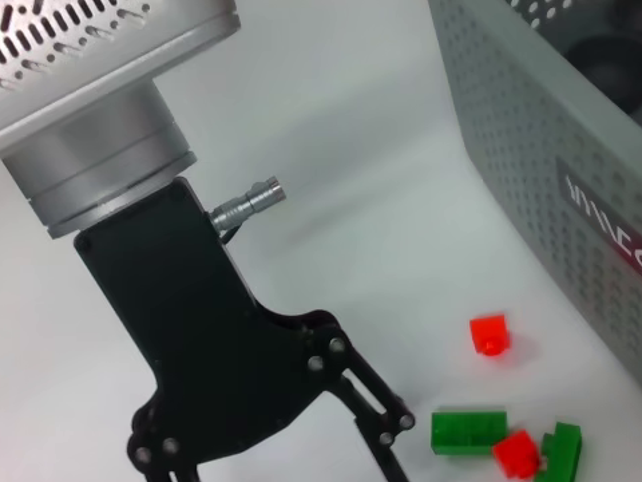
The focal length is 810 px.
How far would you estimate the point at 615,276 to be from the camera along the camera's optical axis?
0.932 feet

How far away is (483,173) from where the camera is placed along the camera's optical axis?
39.9 cm

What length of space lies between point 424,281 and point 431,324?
2.5 cm

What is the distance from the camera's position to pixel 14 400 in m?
0.431

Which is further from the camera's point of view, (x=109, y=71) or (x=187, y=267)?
(x=187, y=267)

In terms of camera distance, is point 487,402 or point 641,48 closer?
point 487,402

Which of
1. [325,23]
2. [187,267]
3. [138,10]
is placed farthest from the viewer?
[325,23]

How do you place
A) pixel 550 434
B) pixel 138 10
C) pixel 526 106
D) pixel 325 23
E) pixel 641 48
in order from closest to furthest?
pixel 138 10
pixel 526 106
pixel 550 434
pixel 641 48
pixel 325 23

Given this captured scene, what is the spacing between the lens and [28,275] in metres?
0.483

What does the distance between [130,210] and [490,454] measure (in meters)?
0.186

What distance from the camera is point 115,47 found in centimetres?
20.1

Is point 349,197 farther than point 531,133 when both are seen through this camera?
Yes

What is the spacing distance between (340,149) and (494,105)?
0.155 metres

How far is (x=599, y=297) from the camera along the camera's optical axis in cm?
31.0

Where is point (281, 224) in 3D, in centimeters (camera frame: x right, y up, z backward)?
(-2.2, 0.9, -44.6)

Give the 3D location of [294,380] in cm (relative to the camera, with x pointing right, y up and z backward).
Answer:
(-0.8, -4.5, -26.3)

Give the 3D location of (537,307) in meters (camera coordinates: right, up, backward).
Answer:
(0.099, -0.030, -0.371)

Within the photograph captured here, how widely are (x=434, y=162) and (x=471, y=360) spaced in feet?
0.398

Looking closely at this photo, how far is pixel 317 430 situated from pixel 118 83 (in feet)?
0.695

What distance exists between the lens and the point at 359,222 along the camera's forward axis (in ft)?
1.412

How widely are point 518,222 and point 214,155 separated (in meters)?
0.201

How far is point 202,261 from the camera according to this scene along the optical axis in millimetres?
246

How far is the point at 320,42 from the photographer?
0.526 meters
